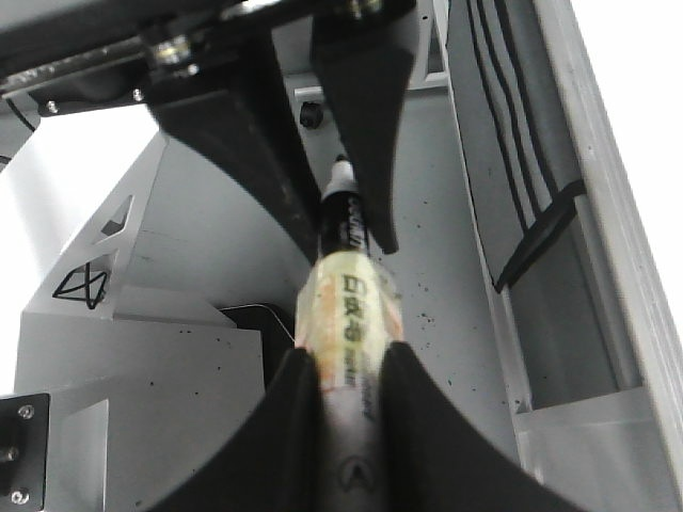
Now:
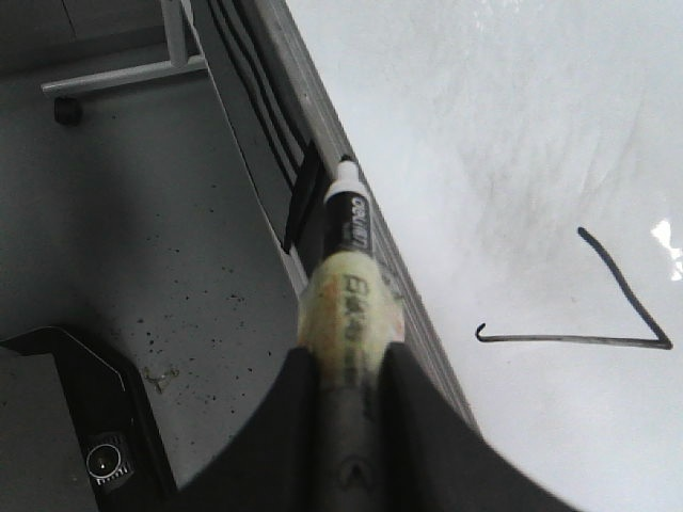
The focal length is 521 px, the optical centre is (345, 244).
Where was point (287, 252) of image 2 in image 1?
[498, 291]
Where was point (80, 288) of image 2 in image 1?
[291, 275]
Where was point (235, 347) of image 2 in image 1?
hidden
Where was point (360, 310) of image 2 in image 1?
moved
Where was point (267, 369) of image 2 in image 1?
hidden
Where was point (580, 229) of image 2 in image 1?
out of view
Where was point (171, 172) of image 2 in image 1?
hidden
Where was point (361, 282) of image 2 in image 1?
moved
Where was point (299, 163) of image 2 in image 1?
[542, 207]
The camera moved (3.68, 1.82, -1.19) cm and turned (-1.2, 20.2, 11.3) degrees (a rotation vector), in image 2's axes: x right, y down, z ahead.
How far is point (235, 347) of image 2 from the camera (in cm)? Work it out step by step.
Match in image 1: hidden, so can't triangulate
Depth ≈ 106.5 cm
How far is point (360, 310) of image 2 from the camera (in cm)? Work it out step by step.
Match in image 1: it moved, so can't triangulate
Depth ≈ 11.7 cm
